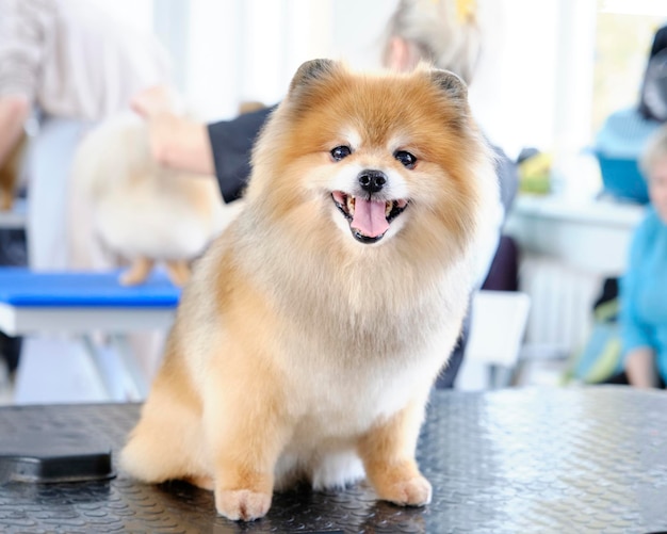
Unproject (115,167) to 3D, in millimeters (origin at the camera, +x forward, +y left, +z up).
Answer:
(2020, 457, 208)

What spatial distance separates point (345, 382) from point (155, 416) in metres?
0.29

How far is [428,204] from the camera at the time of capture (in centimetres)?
95

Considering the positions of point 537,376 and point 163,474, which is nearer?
point 163,474

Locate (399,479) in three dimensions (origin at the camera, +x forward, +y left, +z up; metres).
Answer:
(1.07, -0.07, -0.24)

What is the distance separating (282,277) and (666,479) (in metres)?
0.55

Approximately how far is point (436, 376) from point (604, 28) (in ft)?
9.23

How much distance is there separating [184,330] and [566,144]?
3.05m

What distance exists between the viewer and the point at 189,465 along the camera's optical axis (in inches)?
43.1

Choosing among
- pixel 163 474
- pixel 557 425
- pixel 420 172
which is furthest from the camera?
pixel 557 425

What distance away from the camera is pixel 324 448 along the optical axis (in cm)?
106

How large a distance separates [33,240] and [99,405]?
174 centimetres

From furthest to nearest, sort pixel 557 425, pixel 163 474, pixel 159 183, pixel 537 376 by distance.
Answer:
pixel 537 376 → pixel 159 183 → pixel 557 425 → pixel 163 474

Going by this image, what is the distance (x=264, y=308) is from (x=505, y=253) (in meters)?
2.96

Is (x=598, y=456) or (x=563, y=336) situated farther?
(x=563, y=336)

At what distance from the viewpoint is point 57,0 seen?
9.11ft

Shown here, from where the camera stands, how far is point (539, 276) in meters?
3.76

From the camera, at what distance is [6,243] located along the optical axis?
4168 millimetres

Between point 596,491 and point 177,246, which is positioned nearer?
point 596,491

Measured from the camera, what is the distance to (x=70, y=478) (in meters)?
1.11

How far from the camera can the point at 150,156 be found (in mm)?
1996

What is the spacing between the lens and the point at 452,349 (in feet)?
3.54

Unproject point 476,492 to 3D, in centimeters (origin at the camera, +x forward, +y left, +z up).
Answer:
(111, -16, -26)
